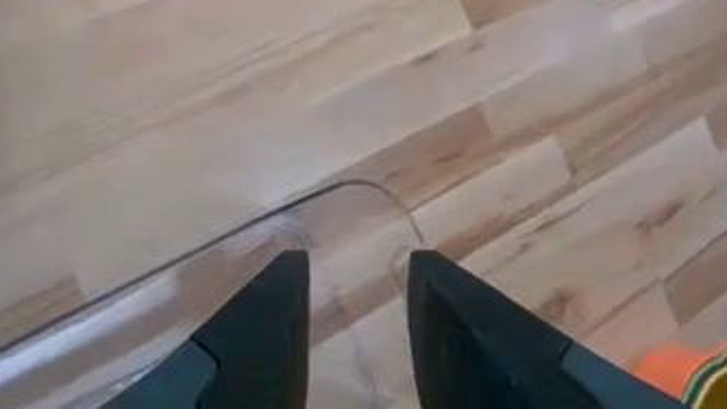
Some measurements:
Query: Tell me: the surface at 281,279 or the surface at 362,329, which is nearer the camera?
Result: surface at 281,279
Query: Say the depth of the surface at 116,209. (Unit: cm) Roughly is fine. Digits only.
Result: 37
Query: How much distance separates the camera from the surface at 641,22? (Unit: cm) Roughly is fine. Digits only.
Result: 55
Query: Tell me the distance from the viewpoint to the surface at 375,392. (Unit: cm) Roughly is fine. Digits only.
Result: 44
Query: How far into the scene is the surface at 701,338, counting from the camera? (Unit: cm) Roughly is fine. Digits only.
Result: 57
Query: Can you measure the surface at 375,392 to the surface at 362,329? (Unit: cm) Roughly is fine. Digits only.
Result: 4
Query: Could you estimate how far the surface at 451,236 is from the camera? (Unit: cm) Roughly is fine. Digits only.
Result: 47
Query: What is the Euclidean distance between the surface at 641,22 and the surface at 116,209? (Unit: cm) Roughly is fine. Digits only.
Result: 41
